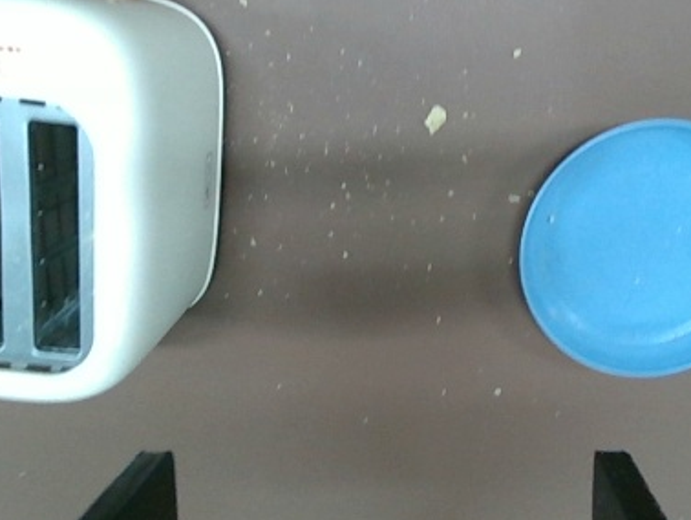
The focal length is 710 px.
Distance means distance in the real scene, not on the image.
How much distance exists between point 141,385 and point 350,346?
0.171 meters

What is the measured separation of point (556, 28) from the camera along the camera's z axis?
477mm

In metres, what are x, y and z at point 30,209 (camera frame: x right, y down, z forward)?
(-0.163, -0.027, 0.389)

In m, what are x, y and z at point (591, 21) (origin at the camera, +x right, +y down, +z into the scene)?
(0.173, -0.168, 0.472)

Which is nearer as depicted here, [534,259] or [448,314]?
[534,259]

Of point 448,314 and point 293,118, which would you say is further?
point 448,314

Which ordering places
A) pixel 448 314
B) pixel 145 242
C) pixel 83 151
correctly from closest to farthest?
pixel 83 151 → pixel 145 242 → pixel 448 314

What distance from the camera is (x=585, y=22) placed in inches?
18.64

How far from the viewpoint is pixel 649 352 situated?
1.760ft

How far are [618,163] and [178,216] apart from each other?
0.308 metres

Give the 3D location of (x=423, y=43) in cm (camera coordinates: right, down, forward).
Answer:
(5.5, -15.4, 49.0)

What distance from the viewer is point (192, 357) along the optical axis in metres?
0.587

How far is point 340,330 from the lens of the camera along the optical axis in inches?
22.36

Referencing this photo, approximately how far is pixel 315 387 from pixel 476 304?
5.74 inches

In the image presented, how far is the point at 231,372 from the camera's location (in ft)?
1.932

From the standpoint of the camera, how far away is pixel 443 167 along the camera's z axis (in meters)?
0.518

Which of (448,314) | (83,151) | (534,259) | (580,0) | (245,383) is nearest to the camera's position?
(83,151)

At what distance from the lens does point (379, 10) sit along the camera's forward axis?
19.12 inches

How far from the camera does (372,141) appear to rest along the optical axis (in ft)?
1.695

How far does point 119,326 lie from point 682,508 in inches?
19.03

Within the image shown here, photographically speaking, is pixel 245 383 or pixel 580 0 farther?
pixel 245 383

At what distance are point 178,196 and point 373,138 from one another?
153 millimetres

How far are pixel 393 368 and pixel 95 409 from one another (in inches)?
9.59
